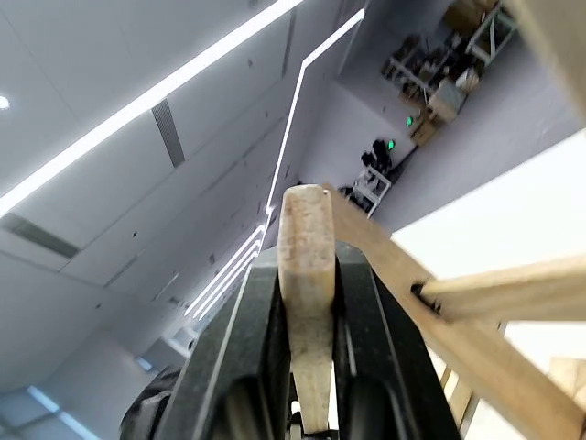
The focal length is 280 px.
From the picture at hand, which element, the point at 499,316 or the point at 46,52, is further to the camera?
the point at 46,52

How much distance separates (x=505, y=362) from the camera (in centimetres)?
16.1

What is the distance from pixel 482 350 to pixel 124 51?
2.202 metres

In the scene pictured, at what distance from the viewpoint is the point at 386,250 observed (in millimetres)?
184

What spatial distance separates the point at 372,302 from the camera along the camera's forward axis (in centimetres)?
6.4

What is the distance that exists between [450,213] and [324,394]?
533 millimetres

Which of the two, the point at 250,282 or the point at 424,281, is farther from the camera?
the point at 424,281

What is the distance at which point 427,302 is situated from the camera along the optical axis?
0.165m

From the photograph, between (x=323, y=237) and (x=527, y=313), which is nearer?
(x=323, y=237)

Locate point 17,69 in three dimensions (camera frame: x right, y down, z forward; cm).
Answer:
(-135.5, -79.0, 129.7)

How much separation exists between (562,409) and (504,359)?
0.145 ft

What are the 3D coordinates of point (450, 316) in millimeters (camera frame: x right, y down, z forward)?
(85, 46, 156)

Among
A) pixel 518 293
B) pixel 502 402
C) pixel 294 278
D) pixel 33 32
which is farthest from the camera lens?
pixel 33 32

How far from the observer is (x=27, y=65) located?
1324 millimetres

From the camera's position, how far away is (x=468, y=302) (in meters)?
0.135

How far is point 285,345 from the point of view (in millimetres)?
74

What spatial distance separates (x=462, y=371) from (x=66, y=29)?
205.9 centimetres

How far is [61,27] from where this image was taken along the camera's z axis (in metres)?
1.341

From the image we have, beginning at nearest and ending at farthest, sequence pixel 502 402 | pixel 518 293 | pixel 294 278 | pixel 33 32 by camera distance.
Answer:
1. pixel 294 278
2. pixel 518 293
3. pixel 502 402
4. pixel 33 32

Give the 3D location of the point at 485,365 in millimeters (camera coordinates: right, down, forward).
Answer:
(106, 75, 158)

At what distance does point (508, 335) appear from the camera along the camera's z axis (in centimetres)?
26.4

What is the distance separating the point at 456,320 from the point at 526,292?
0.061 metres

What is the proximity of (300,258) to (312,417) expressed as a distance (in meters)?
0.093
